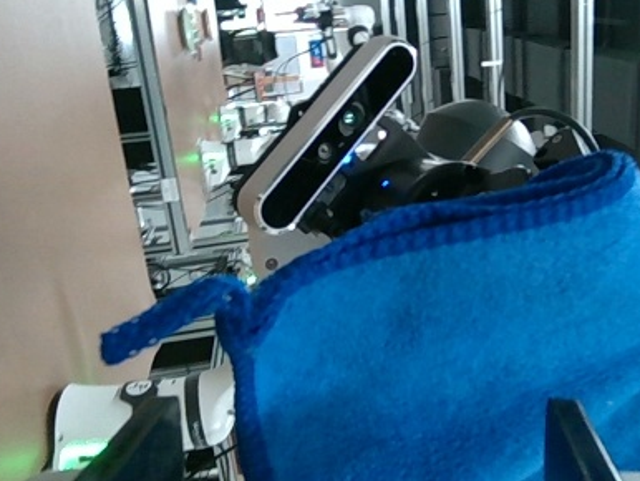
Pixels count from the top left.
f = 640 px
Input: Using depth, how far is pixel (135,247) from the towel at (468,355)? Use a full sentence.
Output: The Euclidean distance from pixel (135,247) to the towel at (468,355) measures 150.5 cm.
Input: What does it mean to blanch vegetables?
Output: Boil briefly, then cool in ice water
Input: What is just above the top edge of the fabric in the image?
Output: A silver and black camera
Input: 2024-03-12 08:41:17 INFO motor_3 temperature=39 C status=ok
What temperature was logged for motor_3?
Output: The logged temperature for motor_3 was 39 C.
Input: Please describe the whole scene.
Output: The photo shows a robotics lab, and it appears to be turned on its side. A fuzzy piece of fabric fills the lower right, with a camera and dark machine parts just behind it. White robot arms, metal frames and cables can be seen further back, along with a light brown surface on the left.
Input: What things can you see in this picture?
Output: There is a blue cloth, a camera, white robot arm parts, metal frames and a light brown table surface.
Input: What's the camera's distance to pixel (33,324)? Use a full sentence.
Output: In camera coordinates, pixel (33,324) has a depth of 98.7 cm.
